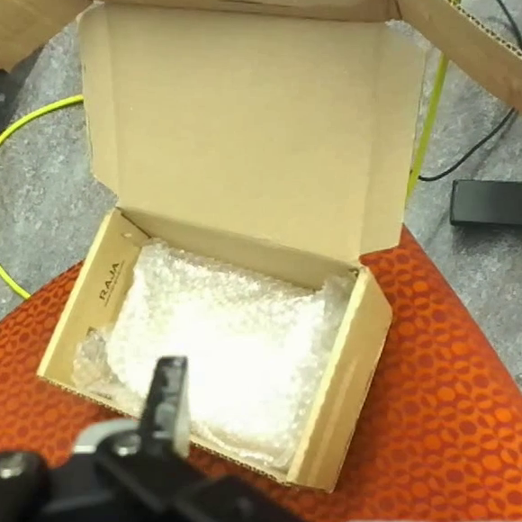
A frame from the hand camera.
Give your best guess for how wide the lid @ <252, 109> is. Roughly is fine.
Roughly 6 in.
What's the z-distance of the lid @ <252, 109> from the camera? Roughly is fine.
Roughly 17 in.
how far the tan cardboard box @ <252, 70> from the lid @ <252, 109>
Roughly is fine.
Roughly 1 in.
